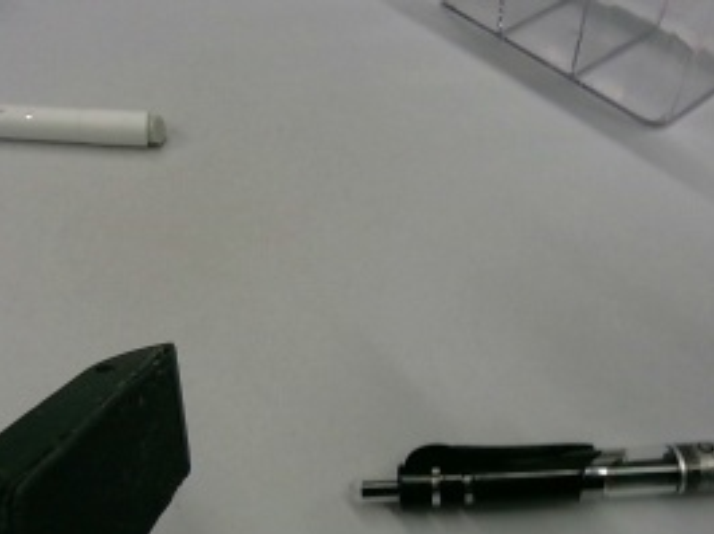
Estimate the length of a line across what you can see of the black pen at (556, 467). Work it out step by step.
True size ≈ 1.3 cm
Edges: (556, 443), (558, 499)
Size in pixels = √((558 - 556)² + (499 - 443)²) = 56 px
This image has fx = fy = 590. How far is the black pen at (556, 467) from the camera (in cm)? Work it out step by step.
Distance = focal length × true size / size in pixels = 590 × 1.3 / 56 = 13.7 cm
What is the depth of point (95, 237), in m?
0.195
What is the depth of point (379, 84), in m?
0.238
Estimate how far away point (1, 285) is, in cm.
18.4
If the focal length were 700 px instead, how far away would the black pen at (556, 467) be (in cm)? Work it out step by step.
Distance = focal length × true size / size in pixels = 700 × 1.3 / 56 = 16.2 cm
